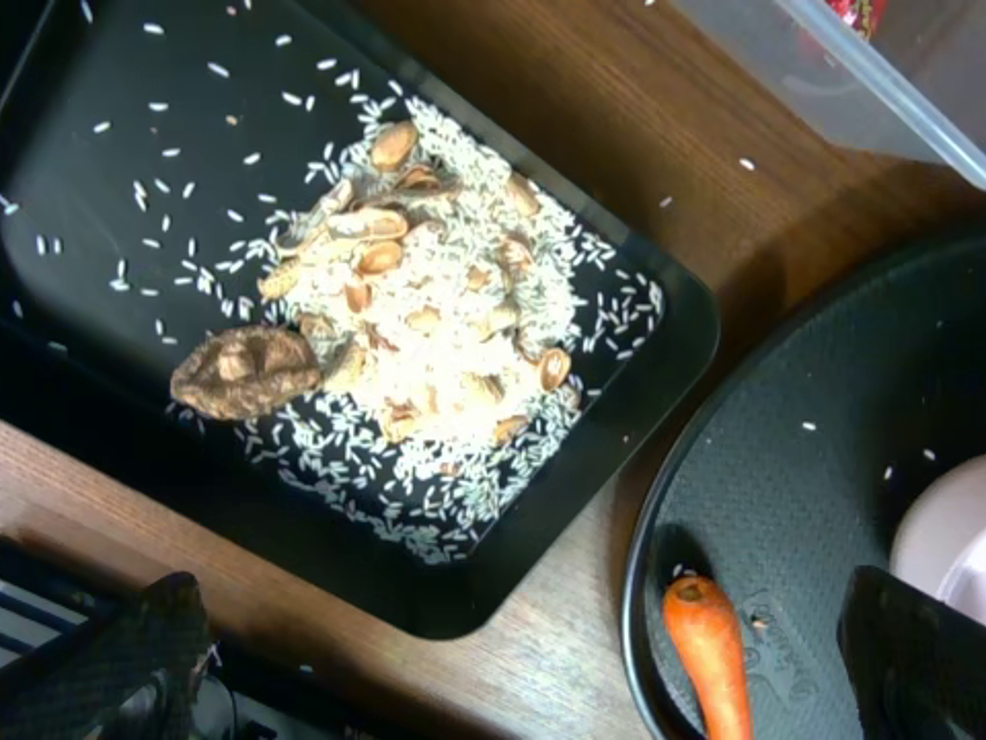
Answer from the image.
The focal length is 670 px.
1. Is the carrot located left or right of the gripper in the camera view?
right
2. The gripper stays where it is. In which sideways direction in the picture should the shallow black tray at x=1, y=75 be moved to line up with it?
right
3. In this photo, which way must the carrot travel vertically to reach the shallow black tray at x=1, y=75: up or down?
up
